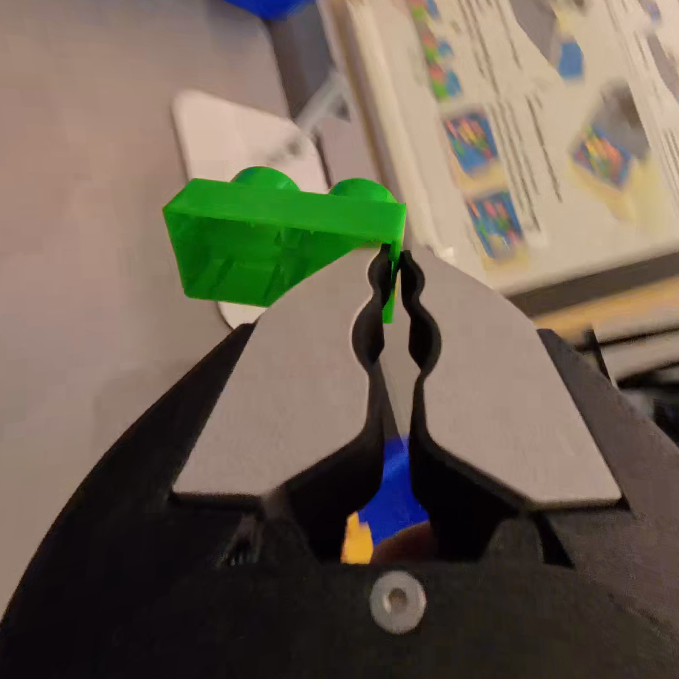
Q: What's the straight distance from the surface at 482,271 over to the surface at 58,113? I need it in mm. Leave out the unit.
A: 307
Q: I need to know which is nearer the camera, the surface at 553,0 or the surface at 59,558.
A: surface at 59,558
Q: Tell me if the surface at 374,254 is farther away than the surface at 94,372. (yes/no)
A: No.
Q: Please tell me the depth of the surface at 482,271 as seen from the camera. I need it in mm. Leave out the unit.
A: 309
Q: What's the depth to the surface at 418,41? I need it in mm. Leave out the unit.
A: 310
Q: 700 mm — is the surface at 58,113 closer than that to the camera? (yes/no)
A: Yes.
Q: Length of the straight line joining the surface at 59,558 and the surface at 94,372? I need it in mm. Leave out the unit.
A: 270
